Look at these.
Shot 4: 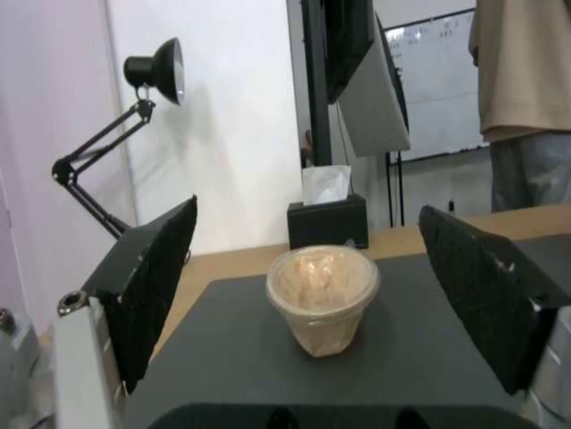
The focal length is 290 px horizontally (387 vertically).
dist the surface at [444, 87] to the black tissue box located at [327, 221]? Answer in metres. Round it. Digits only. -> 2.54
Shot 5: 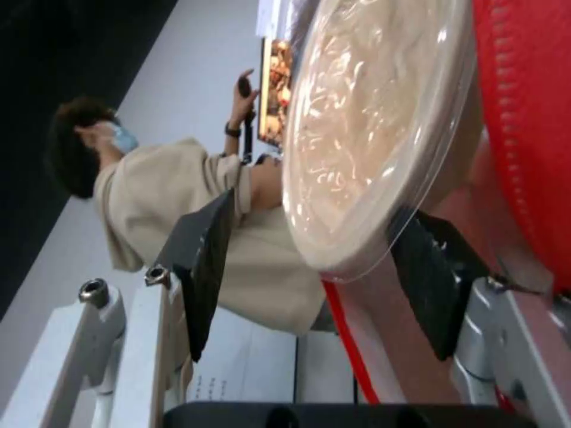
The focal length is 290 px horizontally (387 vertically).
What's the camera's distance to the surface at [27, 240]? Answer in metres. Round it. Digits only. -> 2.67
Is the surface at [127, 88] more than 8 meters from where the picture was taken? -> no
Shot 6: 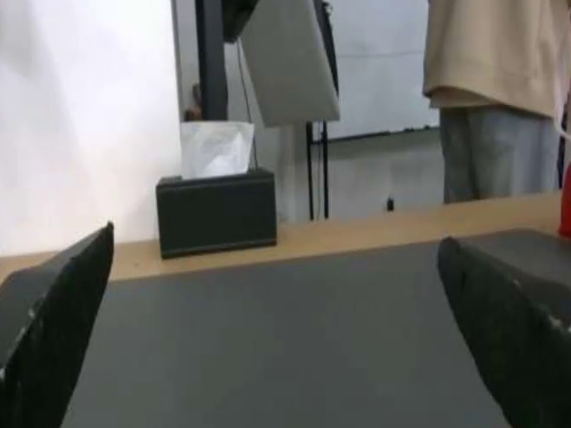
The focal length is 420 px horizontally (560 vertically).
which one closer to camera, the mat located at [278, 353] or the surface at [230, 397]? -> surface at [230, 397]
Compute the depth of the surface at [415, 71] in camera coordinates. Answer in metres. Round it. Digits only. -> 3.01
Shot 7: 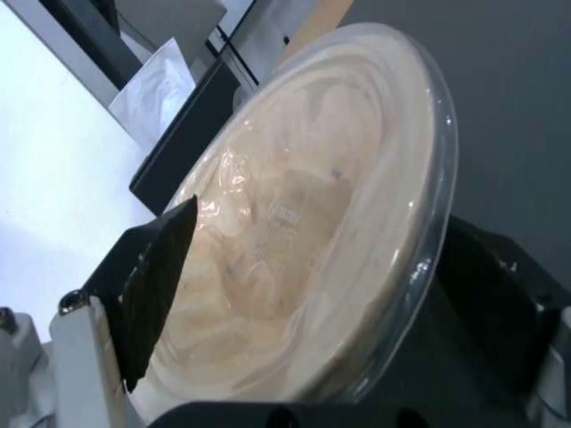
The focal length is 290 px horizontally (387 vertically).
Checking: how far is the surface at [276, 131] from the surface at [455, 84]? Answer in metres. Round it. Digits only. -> 0.12
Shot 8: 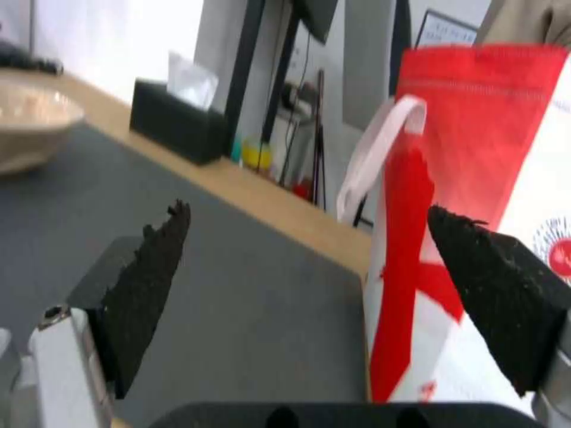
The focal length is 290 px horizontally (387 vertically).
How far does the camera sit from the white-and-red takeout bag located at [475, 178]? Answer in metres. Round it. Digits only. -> 0.21
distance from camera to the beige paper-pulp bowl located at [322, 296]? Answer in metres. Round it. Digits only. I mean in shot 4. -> 0.46
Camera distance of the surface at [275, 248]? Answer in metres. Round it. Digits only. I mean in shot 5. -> 0.73
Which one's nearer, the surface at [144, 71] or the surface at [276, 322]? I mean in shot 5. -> surface at [276, 322]
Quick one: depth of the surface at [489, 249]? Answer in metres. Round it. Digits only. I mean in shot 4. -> 0.09
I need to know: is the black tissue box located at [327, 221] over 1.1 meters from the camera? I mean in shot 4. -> no
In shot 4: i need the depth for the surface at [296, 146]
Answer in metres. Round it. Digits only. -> 0.88
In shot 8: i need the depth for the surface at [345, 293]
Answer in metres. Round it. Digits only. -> 0.50
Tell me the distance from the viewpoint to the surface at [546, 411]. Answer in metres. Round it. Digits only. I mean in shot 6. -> 0.09
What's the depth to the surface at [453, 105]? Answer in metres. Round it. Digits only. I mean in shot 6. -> 1.26
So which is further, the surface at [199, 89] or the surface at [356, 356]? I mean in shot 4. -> surface at [199, 89]
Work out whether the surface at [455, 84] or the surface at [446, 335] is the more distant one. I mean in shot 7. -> surface at [455, 84]
